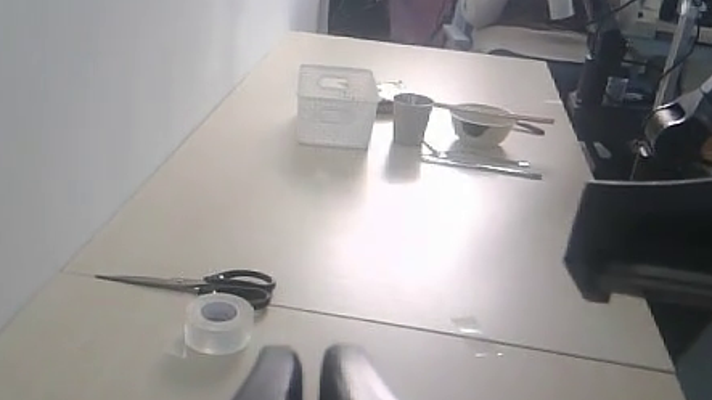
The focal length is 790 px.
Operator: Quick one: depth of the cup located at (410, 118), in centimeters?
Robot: Depth: 129.0 cm.
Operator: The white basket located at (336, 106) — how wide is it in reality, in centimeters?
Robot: I'd put it at 12.2 cm.
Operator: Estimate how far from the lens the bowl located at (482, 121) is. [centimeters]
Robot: 130.6 cm, roughly.
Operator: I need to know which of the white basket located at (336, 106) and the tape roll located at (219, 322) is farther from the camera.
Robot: The white basket is farther.
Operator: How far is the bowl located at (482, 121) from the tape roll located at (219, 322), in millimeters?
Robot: About 695 mm.
